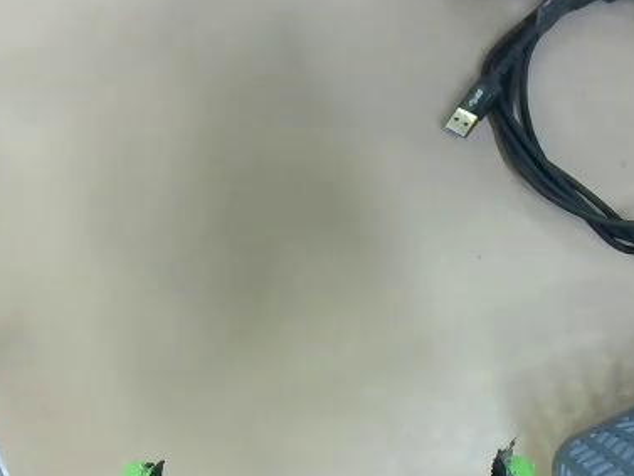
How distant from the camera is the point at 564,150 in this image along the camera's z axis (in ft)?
1.010

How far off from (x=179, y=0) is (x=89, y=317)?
18.2 cm

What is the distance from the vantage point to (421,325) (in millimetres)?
305

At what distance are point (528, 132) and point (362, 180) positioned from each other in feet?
0.298

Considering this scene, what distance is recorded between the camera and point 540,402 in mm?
301

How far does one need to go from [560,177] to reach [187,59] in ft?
0.676

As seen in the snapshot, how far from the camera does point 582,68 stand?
0.310 metres

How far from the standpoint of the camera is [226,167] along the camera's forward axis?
0.314m

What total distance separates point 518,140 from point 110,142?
21.5cm

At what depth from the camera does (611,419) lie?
0.297 m

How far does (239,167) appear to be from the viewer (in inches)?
12.34

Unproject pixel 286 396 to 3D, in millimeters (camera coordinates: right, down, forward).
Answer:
(-16, 81, 306)

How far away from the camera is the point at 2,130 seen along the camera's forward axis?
12.61 inches

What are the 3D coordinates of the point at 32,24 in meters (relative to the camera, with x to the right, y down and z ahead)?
(-0.170, -0.132, 0.324)

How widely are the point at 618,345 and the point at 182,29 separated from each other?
0.971 feet

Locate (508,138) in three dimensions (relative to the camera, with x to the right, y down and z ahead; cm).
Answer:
(9.7, -5.2, 29.7)

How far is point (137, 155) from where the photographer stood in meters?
0.316

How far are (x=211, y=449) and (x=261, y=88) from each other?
194mm
